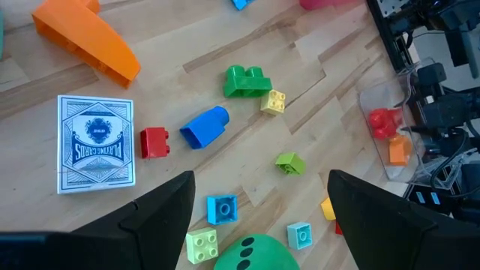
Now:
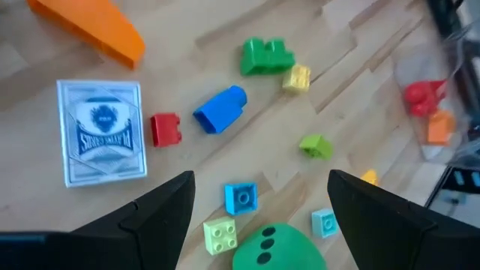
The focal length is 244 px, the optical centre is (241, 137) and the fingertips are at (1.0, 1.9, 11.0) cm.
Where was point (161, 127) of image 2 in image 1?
[151, 140]
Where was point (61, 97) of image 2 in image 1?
[59, 109]
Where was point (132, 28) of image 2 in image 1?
[130, 51]
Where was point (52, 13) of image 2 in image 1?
[58, 35]
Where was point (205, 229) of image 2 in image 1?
[187, 239]
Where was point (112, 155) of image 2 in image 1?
[104, 164]
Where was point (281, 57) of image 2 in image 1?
[260, 83]
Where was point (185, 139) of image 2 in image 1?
[172, 152]
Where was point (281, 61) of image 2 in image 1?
[260, 86]
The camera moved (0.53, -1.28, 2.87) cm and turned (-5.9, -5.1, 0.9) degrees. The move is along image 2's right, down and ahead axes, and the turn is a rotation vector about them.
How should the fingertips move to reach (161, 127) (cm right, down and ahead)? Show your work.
In image 1: (151, 140)
Lens distortion: small
With the camera's turn undone = (151, 140) rotated by (5.9, 5.1, -0.9) degrees = (175, 116)
Parallax in x = 175 - 161 = 14 px
Pixels from centre = 175 - 241 = -66 px
Depth = (focal length * move right - pixels from centre * move ahead) / parallax = (244 * 0.53 - (-66) * 2.87) / 14 = (129.32 - (-189.42)) / 14 = 318.74 / 14 = 22.8 cm
Right of the camera = (x - centre x) * depth / focal length = (161 - 241) * 22.8 / 244 = -7.5 cm
Down from the camera = (y - centre y) * depth / focal length = (127 - 137) * 22.8 / 244 = -0.9 cm
Offset = (right, down, depth) - fingertips = (-7.5, -0.9, 22.8) - (1.0, 1.9, 11.0) = (-8.5, -2.8, 11.8) cm
Would the fingertips close on that exact spot? no
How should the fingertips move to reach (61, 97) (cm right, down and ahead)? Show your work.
In image 1: (59, 109)
Lens distortion: small
With the camera's turn undone = (59, 109) rotated by (5.9, 5.1, -0.9) degrees = (88, 88)
Parallax in x = 88 - 61 = 27 px
Pixels from centre = 88 - 241 = -153 px
Depth = (focal length * move right - pixels from centre * move ahead) / parallax = (244 * 0.53 - (-153) * 2.87) / 27 = (129.32 - (-439.11)) / 27 = 568.43 / 27 = 21.1 cm
Right of the camera ~ -15.9 cm
Down from the camera ~ -3.5 cm
Offset = (right, down, depth) - fingertips = (-15.9, -3.5, 21.1) - (1.0, 1.9, 11.0) = (-16.9, -5.4, 10.1) cm
Would the fingertips close on that exact spot? no
